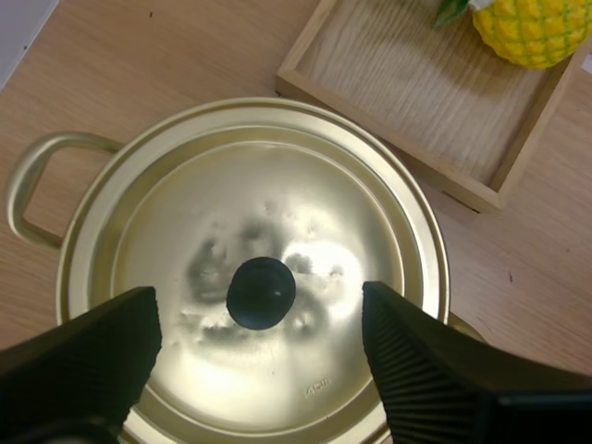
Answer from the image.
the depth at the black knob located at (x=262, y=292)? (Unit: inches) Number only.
6
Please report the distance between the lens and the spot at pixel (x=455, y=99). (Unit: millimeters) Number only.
234
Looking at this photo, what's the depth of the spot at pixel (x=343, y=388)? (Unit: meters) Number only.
0.16
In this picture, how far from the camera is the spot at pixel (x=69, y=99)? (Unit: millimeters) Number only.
224
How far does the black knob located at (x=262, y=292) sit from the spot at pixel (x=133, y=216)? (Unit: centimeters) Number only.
7
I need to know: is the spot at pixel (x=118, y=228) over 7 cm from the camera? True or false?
true
